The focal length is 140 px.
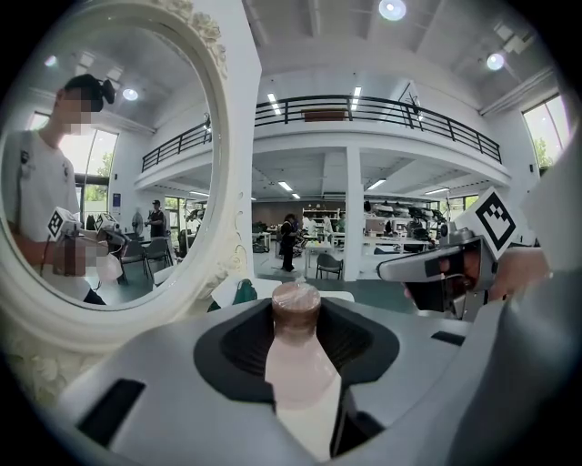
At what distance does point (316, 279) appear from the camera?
2.46m

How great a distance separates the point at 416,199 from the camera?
6.802 feet

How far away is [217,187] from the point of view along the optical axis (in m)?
0.33

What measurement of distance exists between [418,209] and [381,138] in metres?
1.42

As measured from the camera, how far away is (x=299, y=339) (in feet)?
0.32

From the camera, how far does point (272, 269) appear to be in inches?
128.08

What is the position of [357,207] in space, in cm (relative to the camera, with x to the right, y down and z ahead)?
(103.8, -38.1, 202.2)

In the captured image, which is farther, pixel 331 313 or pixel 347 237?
pixel 347 237

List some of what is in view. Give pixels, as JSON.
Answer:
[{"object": "small container", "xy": [297, 356]}]

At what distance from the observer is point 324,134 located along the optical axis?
1.95m

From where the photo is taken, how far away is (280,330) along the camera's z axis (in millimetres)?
97

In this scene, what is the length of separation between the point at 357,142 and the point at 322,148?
598mm

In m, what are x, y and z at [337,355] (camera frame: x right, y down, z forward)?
(0.033, 0.087, 0.075)

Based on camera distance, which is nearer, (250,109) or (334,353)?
(334,353)

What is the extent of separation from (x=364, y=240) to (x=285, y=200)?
2930mm

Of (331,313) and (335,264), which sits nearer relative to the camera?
(331,313)

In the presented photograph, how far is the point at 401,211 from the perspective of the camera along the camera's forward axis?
6.504 feet

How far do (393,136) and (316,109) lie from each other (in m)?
1.47
